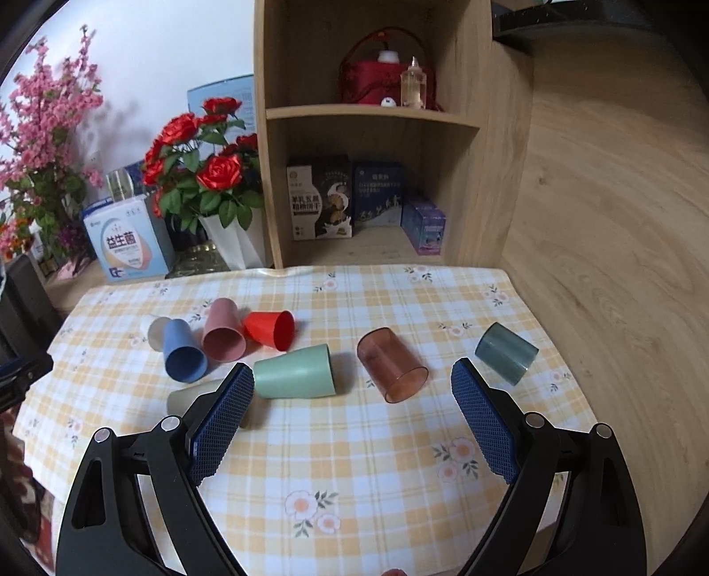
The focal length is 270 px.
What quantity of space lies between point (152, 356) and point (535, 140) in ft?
2.897

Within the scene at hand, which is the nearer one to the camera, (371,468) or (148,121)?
(371,468)

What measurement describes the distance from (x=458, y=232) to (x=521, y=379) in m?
0.366

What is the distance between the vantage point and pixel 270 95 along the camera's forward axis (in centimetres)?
41.3

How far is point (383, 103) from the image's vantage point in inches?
21.06

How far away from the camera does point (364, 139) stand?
2.424 ft

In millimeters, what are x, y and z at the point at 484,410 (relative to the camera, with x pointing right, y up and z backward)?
(46, -40, -80)

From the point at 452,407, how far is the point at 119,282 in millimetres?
964

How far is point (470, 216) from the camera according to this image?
55.5 cm

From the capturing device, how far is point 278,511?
0.778 feet

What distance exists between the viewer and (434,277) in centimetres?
60.3

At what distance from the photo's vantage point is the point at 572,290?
38.2cm

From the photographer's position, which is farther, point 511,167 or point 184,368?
point 511,167

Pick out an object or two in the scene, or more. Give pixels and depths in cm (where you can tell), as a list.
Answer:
- checked tablecloth (355, 465): 29.0 cm
- wood-panel wall (621, 222)

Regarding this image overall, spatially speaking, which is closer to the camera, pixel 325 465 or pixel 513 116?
pixel 325 465

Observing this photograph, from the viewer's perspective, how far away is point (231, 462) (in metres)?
0.283

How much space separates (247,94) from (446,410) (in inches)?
33.87

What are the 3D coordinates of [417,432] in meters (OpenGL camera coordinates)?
(0.090, -0.184, -0.325)
